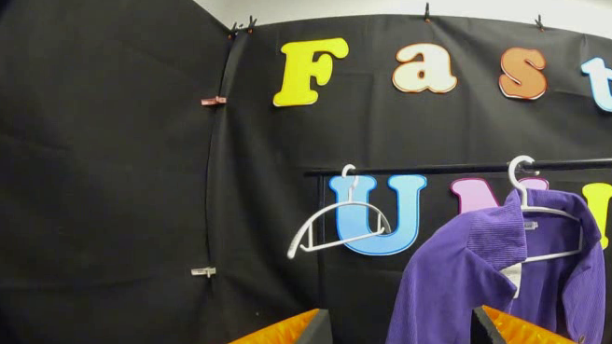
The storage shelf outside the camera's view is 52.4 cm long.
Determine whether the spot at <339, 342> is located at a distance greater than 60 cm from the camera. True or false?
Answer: true
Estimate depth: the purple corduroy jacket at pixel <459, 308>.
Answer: 36.3 cm
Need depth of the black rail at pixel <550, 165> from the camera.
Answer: 34.0 cm
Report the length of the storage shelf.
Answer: The storage shelf is 52.4 cm long.
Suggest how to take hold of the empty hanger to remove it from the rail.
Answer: Grip it near the hook and lift it off
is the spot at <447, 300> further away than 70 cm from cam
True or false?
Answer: false
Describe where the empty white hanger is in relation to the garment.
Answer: The empty white hanger is to the left of the purple garment.
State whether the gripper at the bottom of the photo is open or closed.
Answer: Open
